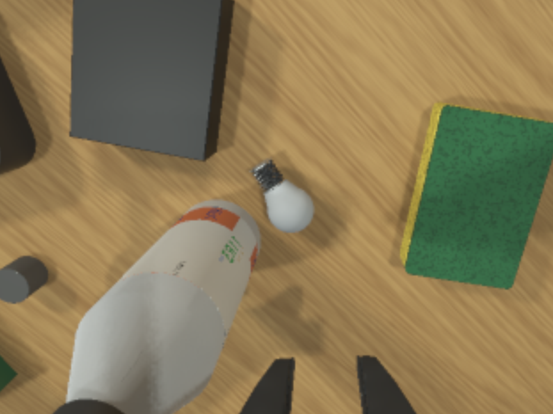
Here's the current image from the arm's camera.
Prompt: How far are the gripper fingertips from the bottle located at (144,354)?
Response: Approximately 0.07 m

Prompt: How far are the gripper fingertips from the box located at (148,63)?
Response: Approximately 0.19 m

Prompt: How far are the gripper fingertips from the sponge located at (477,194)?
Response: Approximately 0.14 m

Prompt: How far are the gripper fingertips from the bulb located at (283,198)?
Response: Approximately 0.11 m

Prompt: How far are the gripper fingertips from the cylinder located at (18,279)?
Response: Approximately 0.24 m

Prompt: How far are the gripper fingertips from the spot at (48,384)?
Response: Approximately 0.28 m

